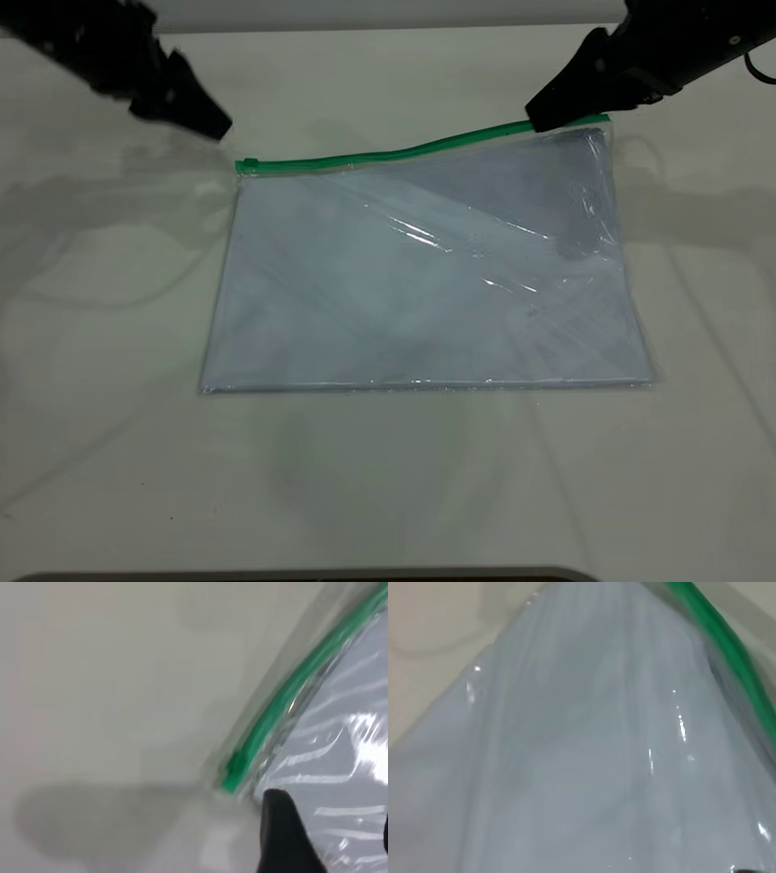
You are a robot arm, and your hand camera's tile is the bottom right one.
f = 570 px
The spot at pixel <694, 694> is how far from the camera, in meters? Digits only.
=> 0.254
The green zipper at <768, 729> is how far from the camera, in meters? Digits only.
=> 0.233
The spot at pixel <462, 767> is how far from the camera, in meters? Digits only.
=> 0.314
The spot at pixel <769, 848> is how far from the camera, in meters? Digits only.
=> 0.218
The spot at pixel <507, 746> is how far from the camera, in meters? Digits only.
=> 0.302
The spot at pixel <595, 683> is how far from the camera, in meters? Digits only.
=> 0.284
